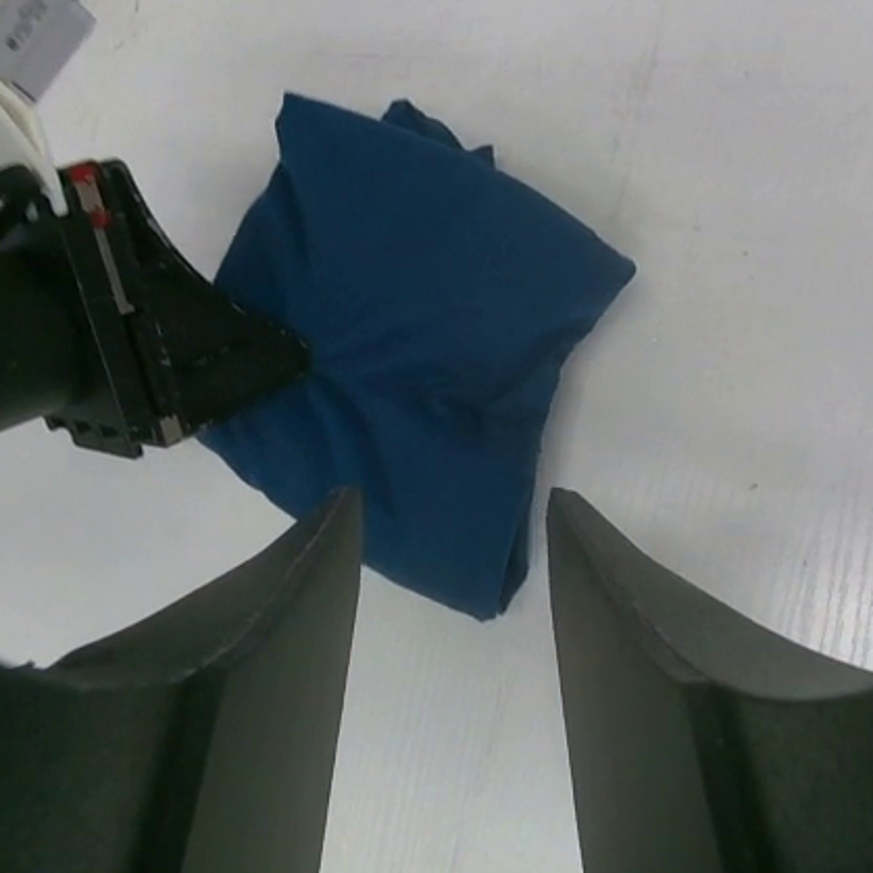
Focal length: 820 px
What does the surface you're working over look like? It's a flat, whitish surface with faint streaks and a few small specks.
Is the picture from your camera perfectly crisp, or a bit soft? It's a bit soft, with fine detail slightly blurred.
how far do the fingers have to go forward to get to the navy t-shirt @ 421,340
A rough figure will do. About 6 inches
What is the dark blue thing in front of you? A folded piece of fabric, possibly a garment
